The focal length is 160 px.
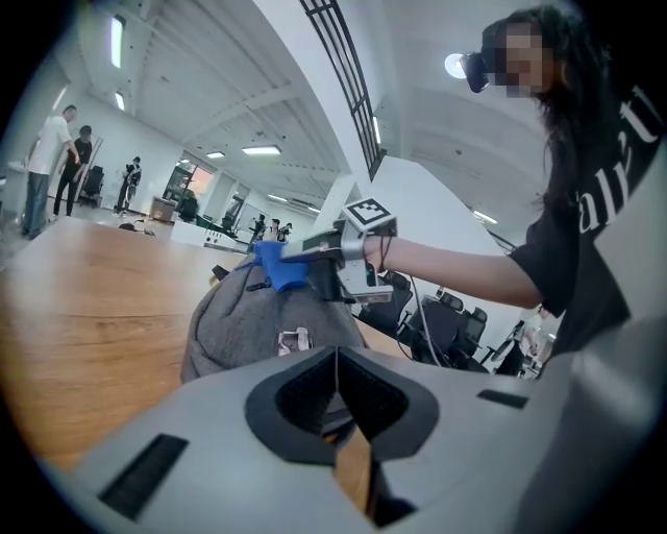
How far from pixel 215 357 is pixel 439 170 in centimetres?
592.1

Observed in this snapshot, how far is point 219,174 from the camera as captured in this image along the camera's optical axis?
414.8 centimetres

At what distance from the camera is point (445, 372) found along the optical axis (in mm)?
61

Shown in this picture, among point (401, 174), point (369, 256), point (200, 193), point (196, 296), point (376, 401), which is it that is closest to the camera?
point (376, 401)

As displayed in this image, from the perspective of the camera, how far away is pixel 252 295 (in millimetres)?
205

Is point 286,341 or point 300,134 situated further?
point 300,134

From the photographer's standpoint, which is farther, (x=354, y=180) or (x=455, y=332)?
(x=354, y=180)

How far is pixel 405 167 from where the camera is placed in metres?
2.89

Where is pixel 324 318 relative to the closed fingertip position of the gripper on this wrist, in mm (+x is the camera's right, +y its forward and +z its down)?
(-26, 141, 29)

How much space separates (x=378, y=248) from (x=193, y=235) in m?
4.08

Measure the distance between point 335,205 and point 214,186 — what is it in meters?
4.70

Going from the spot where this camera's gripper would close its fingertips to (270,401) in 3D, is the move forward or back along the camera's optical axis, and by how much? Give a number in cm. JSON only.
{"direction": "back", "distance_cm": 6.2}

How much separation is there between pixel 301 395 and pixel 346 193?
2730 mm

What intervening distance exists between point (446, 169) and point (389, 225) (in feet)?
19.01

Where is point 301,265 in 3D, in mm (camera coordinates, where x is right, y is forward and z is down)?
(-56, 254, -5)

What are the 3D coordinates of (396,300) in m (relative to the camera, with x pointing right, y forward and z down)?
(0.807, 1.994, 0.433)

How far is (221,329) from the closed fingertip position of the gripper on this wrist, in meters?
0.13

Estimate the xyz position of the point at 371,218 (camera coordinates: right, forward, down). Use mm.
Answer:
(52, 222, -73)

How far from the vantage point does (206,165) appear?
12.889ft

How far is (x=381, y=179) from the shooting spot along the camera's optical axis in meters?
3.03

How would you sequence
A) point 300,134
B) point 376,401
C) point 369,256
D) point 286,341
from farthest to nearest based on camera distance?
point 300,134
point 369,256
point 286,341
point 376,401

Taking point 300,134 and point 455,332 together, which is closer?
point 455,332

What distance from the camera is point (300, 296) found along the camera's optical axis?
26.2 cm

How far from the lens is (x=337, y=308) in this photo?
299 mm

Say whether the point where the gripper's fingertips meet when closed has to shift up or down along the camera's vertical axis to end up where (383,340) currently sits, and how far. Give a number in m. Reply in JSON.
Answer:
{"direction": "down", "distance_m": 0.235}

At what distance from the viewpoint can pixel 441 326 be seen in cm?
173.2

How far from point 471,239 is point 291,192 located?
5021 mm
